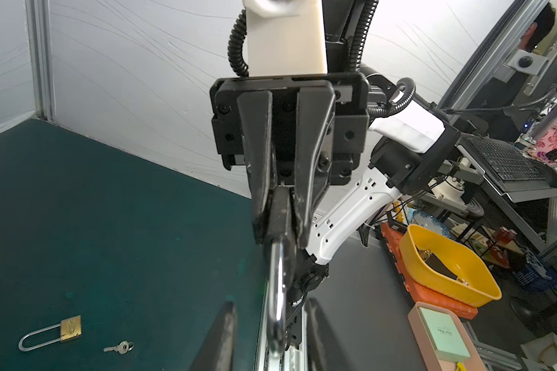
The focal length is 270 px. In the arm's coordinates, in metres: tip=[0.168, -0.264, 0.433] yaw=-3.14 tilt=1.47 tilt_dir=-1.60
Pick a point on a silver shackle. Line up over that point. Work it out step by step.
Silver shackle: pixel (277, 286)
Spot straight below the gripper: below the picture
Error right in the picture: about 0.000 m
Error up in the picture: about 0.006 m
Picture right, in the arm's axes = (cos(yaw), sin(yaw)) = (cos(-3.14), sin(-3.14)) = (-1.000, -0.002)
Picture up, in the arm's axes = (-sin(yaw), cos(yaw)) = (0.002, -1.000)
Move = error right * picture right + error up * picture up = 0.000 * (-1.000, -0.002) + 0.006 * (0.002, -1.000) = (0.000, -0.006) m
New position = tip + move = (0.168, -0.264) + (0.000, -0.006) = (0.168, -0.270) m
Distance to move = sqrt(0.000^2 + (-0.006)^2) = 0.006 m
Lined up already (within 0.02 m)? 0.006 < 0.02, so yes
